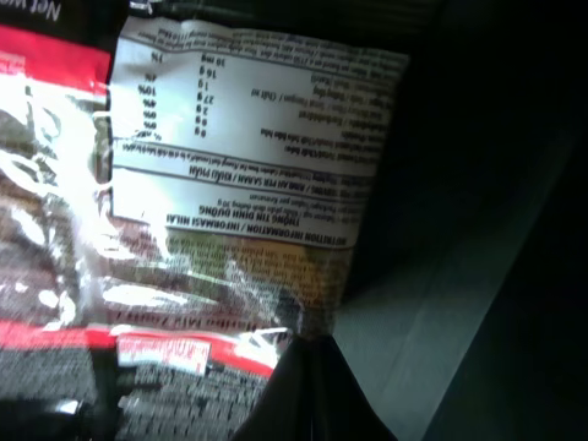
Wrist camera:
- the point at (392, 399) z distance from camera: 122 millimeters
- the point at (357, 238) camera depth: 97 millimeters
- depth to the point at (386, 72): 81 millimeters
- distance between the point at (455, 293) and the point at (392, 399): 42 millimeters
